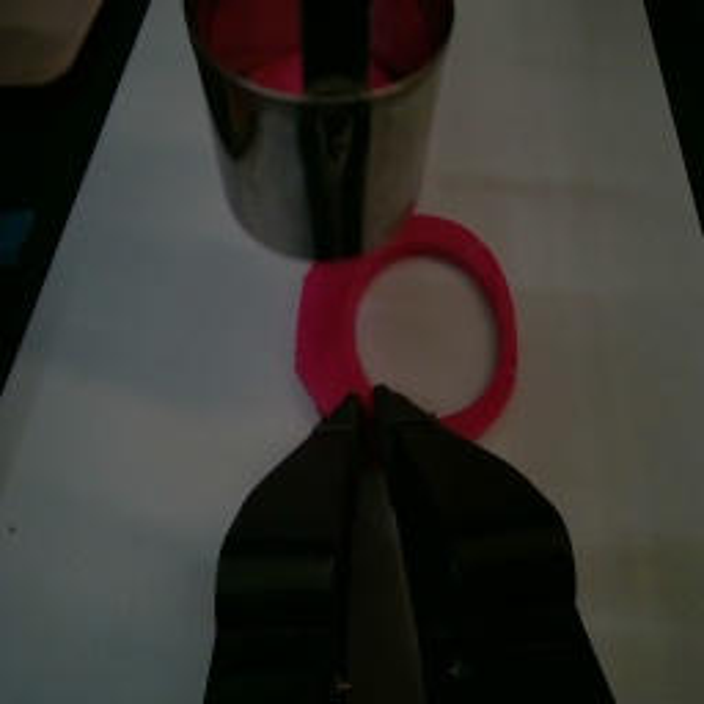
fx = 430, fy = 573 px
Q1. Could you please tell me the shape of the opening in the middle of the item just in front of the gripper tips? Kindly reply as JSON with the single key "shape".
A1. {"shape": "round"}

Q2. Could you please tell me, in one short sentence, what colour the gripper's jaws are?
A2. The gripper's jaws are black.

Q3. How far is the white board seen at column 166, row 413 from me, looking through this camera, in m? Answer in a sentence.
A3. The camera is separated from the white board seen at column 166, row 413 by 0.151 m.

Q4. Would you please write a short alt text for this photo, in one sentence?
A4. A dark gripper points at a pink ring on a pale surface, with a shiny metal cutter held above it.

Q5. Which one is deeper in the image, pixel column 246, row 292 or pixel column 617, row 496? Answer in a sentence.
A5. Comparing pixel column 246, row 292 and pixel column 617, row 496, the more distant object is pixel column 246, row 292.

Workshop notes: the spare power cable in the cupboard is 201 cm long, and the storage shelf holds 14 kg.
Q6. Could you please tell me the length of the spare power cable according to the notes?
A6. 201 cm

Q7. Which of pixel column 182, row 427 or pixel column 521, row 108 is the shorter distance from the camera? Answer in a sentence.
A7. Comparing pixel column 182, row 427 with pixel column 521, row 108, the nearer to the camera is pixel column 182, row 427.

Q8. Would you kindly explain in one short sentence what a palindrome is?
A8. A palindrome is a word or phrase that reads the same forwards and backwards, such as "level".

